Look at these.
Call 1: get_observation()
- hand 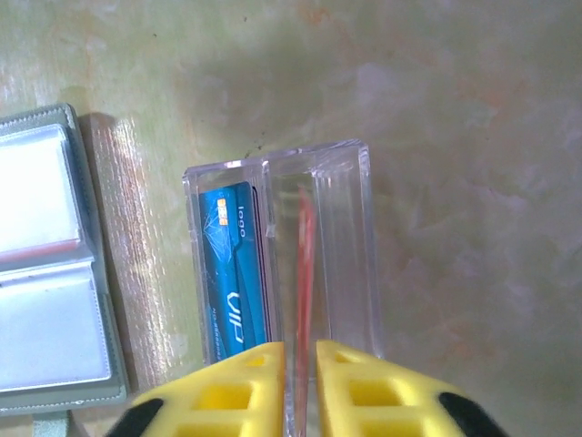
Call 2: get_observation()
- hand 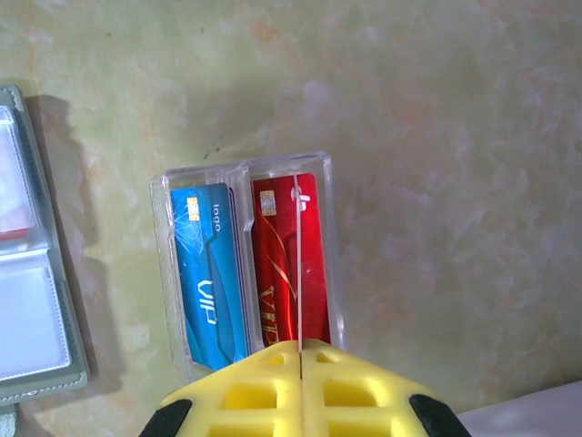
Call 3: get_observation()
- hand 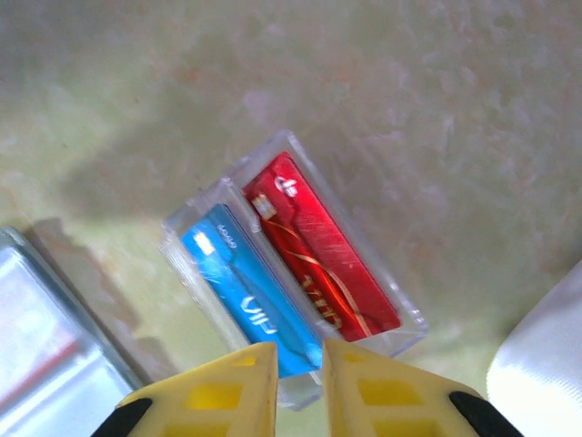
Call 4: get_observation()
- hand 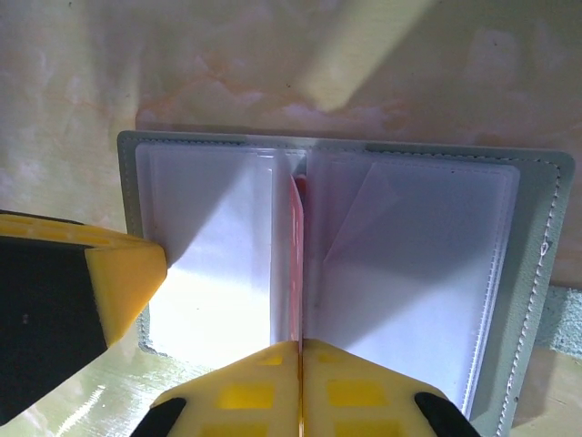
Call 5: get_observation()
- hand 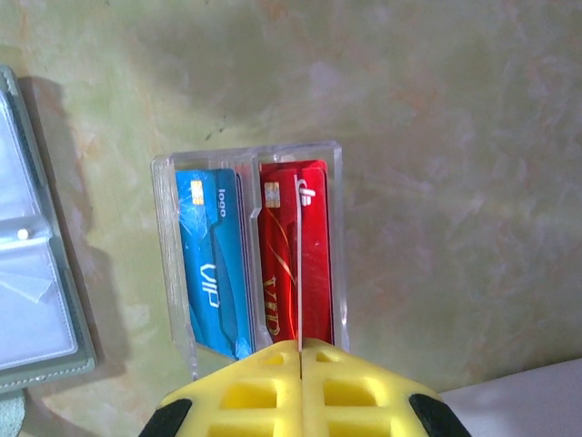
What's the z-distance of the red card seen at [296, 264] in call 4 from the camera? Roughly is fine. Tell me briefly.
Looks like 12 centimeters.
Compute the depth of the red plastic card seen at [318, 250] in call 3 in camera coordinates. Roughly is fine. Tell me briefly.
15 centimeters.
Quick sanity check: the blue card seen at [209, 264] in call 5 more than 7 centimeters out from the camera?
Yes.
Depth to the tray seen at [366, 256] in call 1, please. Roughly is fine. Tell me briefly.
The camera is 17 centimeters from the tray seen at [366, 256] in call 1.
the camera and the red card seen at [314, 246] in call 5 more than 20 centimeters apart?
No.
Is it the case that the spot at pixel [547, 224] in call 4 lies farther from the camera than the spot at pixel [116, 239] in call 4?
No.
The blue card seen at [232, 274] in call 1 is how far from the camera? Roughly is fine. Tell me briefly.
The depth is 14 centimeters.
